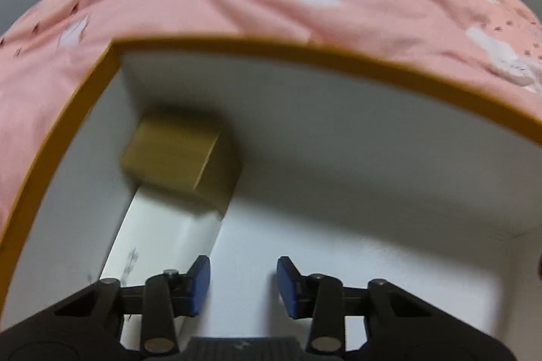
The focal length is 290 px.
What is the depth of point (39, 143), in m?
0.159
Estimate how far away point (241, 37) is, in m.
0.106
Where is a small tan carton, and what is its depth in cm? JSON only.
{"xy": [176, 163], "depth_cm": 16.1}
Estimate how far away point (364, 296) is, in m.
0.087
